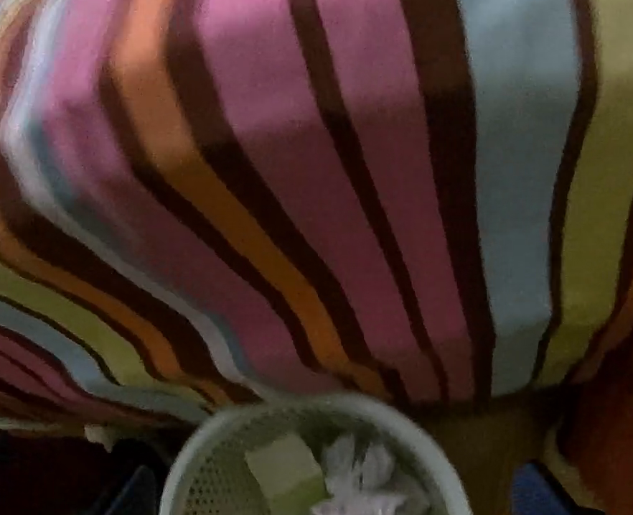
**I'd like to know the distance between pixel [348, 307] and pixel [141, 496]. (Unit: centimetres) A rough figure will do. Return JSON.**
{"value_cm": 14}

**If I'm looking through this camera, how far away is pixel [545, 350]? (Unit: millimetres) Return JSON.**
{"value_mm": 254}

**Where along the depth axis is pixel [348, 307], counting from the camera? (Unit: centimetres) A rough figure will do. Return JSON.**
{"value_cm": 21}

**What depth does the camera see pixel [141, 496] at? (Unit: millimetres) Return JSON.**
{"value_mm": 98}

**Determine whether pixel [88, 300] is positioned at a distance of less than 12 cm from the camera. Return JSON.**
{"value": false}

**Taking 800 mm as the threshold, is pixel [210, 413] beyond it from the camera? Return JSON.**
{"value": false}

